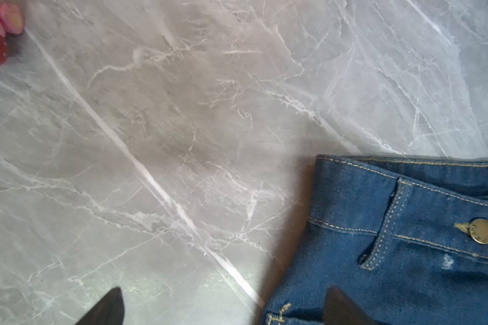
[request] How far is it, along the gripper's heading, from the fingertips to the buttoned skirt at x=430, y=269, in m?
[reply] Approximately 0.058 metres.
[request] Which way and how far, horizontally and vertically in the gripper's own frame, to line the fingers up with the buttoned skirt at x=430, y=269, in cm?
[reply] 14.7 centimetres to the right, 5.1 centimetres down.
